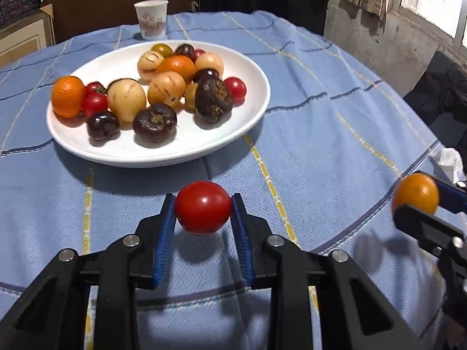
Between the paper cup at (151, 12) and the red tomato at (202, 204), which is nearer the lens? the red tomato
How wide is the red tomato at (202, 204) where the fingers would close on it? ~30 mm
Can you tell how far the white plate is from the camera? ~202 mm
